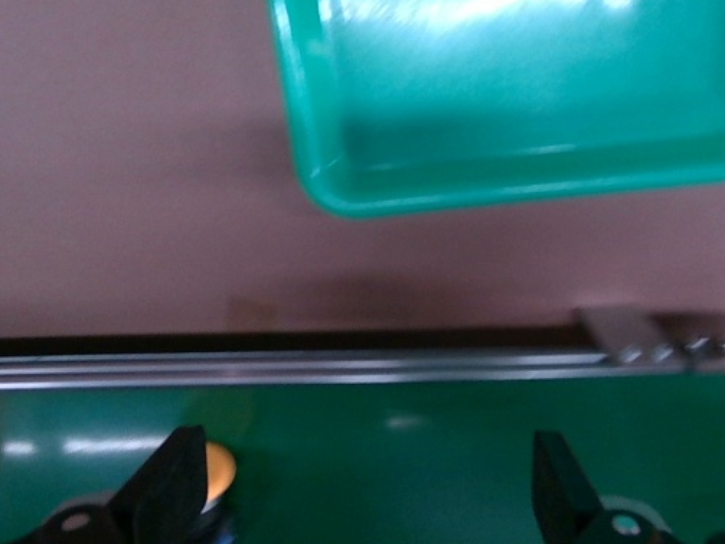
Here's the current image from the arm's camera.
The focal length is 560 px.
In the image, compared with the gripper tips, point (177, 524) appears lower.
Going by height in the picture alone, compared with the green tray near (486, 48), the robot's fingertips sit lower.
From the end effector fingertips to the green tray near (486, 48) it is 200 mm.
